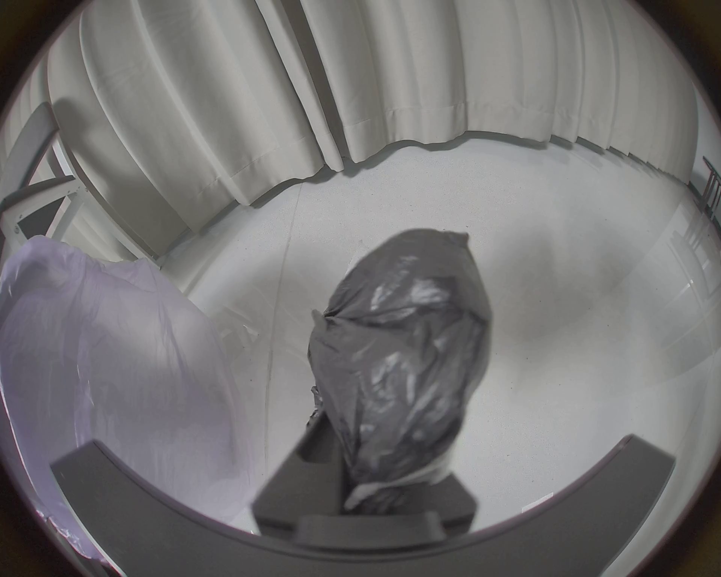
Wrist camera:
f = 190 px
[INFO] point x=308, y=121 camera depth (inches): 12.0
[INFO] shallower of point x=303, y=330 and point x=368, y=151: point x=303, y=330
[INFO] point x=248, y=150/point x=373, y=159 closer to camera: point x=248, y=150
